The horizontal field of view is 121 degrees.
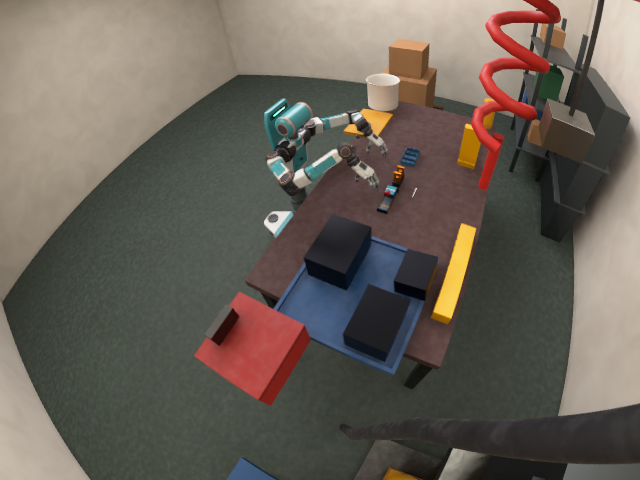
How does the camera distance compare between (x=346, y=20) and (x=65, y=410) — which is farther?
(x=346, y=20)

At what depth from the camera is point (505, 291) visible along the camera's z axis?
221.1cm

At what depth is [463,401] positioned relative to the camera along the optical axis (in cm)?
175.1

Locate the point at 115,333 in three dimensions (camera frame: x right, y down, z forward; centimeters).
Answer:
(-198.2, 90.6, 237.3)

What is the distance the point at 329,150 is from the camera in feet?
11.91

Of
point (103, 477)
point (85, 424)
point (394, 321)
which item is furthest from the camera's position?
point (85, 424)

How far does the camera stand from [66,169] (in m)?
3.43

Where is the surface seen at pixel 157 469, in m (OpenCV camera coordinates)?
(-1.240, 1.751, 1.604)

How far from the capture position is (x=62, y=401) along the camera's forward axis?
1.92m

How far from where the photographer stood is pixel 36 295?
277.0 centimetres

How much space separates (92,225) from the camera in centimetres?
342.0

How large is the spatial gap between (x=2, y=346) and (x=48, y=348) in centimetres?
73.2

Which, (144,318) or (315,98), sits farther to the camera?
(315,98)

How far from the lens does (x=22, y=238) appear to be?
299.5 cm

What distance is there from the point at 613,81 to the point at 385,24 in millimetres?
3345

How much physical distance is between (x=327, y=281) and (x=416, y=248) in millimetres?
522

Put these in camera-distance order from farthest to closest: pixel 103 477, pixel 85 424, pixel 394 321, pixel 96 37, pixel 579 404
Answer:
pixel 96 37 > pixel 85 424 > pixel 103 477 > pixel 579 404 > pixel 394 321

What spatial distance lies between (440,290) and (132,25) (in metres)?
5.60

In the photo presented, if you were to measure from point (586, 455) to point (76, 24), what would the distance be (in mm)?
5573

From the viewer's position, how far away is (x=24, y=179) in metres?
2.81

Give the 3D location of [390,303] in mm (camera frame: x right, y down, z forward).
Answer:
(298, 269, 1239)

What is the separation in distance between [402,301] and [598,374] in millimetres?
1604

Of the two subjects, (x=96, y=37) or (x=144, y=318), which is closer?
(x=144, y=318)
